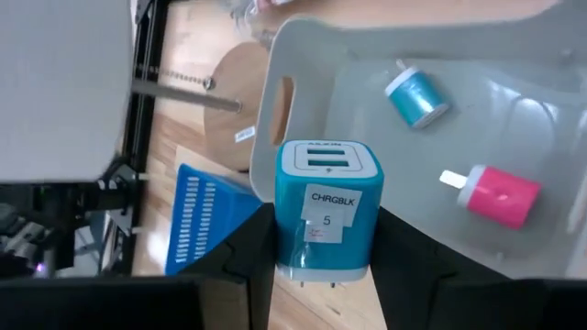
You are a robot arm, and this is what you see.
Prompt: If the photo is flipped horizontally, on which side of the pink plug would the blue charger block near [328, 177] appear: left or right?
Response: right

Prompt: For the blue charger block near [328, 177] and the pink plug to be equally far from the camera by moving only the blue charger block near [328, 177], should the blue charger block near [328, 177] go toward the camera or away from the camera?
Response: away from the camera

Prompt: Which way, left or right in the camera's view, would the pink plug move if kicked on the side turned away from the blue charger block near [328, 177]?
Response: left

